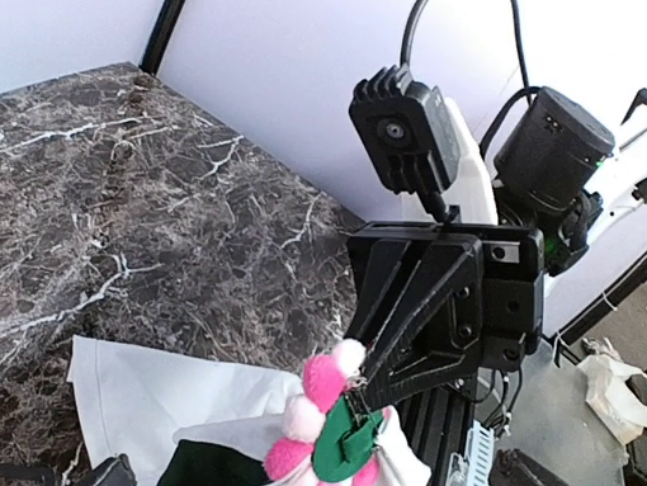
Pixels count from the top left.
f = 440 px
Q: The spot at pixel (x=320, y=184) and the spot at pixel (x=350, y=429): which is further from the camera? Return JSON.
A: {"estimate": "spot at pixel (x=320, y=184)"}
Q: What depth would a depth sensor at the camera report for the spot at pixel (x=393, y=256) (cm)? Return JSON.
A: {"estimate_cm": 19.5}
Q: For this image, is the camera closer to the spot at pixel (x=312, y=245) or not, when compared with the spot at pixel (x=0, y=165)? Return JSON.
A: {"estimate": false}
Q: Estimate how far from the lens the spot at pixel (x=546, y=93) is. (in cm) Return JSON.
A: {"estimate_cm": 21.7}
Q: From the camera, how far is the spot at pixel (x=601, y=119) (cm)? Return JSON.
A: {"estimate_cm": 59.0}
